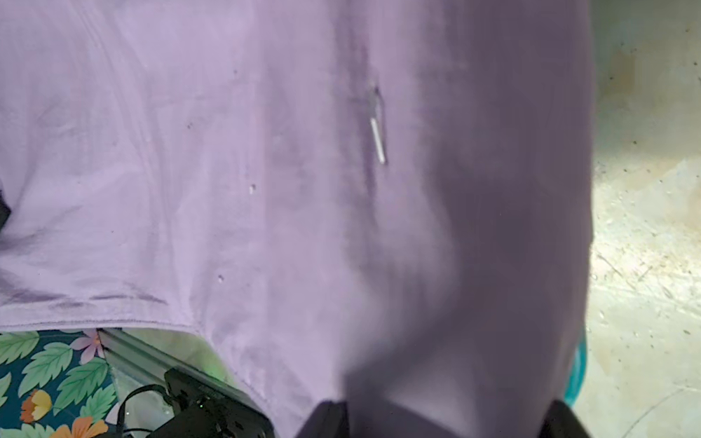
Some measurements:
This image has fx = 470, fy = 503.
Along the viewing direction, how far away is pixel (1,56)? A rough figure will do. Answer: approximately 24 cm
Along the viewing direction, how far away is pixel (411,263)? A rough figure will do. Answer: approximately 8 cm
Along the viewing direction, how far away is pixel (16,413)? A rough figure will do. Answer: approximately 76 cm
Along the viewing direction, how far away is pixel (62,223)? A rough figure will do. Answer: approximately 28 cm
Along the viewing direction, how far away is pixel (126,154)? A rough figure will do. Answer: approximately 24 cm
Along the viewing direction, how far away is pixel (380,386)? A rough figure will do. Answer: approximately 8 cm
